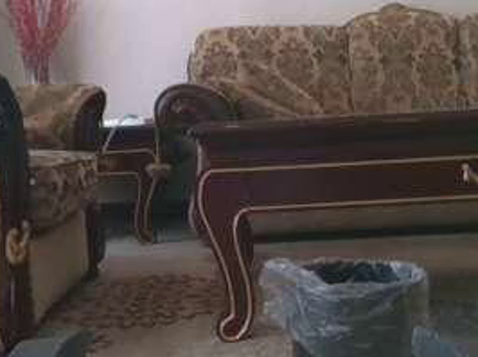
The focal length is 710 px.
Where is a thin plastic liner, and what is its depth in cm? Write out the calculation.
Pixel: (347, 309)
Edge pixels: (264, 309), (429, 313)
Span in the image = sqrt((429 - 264)^2 + (313 - 309)^2) = 165 px
Real span: about 26.7 cm
Depth = focal length * real span / span in the image = 710 * 26.7 / 165 = 114.9 cm
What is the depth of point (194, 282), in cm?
223.2
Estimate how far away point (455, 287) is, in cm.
198.9
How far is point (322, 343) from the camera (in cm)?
107.9
